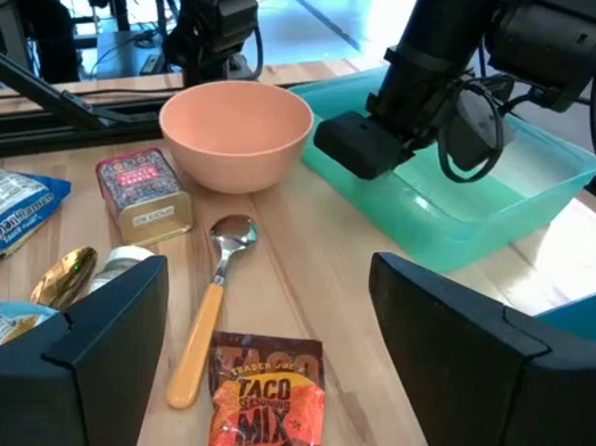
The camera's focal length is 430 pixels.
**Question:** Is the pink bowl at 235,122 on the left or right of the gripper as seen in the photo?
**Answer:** left

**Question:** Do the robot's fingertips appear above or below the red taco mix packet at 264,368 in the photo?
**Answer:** above

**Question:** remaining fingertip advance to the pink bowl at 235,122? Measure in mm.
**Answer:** 392 mm

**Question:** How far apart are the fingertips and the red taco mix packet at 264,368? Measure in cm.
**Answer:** 20.6 cm

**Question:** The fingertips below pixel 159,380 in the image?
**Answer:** no

